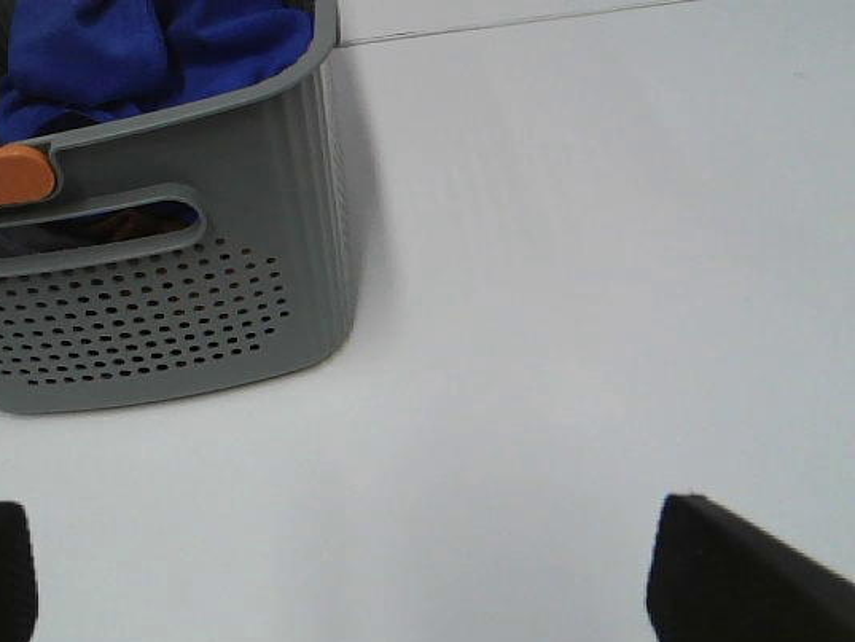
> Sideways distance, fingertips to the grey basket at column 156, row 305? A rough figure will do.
0.09 m left
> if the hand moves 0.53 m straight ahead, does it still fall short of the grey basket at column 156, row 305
no
